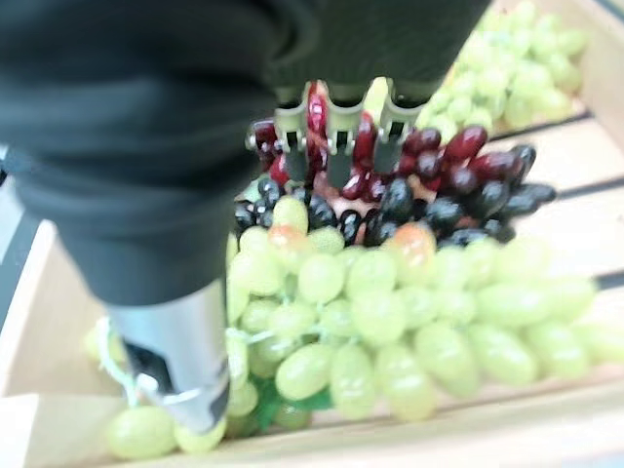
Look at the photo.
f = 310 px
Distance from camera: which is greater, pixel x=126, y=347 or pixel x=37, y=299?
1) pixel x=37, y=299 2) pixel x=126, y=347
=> 1) pixel x=37, y=299
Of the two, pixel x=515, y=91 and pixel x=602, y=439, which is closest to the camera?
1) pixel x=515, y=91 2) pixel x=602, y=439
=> 2) pixel x=602, y=439
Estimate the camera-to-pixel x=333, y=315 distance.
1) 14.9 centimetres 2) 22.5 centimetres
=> 1) 14.9 centimetres
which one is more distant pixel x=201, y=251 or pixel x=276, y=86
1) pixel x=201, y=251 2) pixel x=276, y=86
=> 2) pixel x=276, y=86
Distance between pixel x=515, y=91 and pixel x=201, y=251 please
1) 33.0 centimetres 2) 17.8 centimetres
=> 1) 33.0 centimetres
